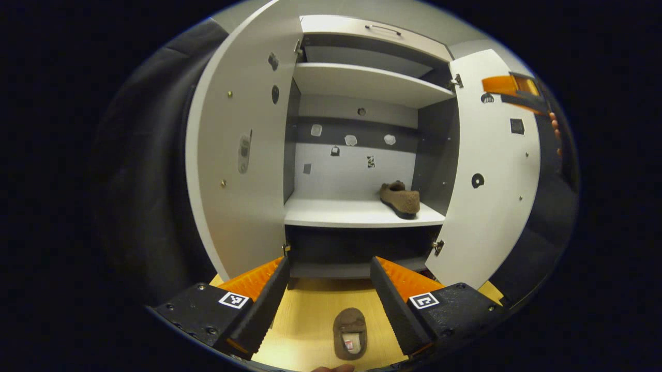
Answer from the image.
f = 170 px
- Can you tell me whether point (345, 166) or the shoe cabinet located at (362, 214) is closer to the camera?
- the shoe cabinet located at (362, 214)
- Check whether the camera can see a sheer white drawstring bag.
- no
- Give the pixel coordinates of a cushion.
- cushion not visible
